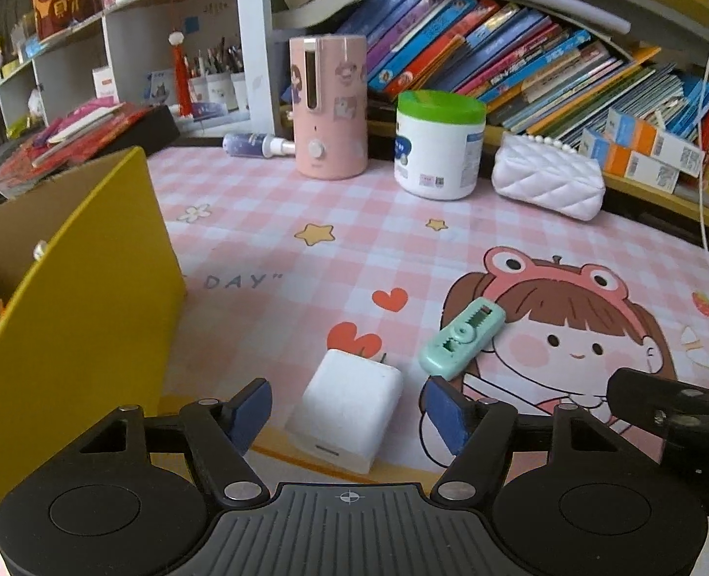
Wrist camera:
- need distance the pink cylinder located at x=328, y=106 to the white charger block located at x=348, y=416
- 30.9 cm
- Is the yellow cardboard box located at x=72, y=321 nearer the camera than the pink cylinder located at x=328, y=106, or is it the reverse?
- the yellow cardboard box
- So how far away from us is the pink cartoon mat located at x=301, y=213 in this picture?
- 34.6 cm
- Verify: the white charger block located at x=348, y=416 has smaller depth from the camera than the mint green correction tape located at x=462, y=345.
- yep
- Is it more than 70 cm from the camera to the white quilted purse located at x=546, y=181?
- nope
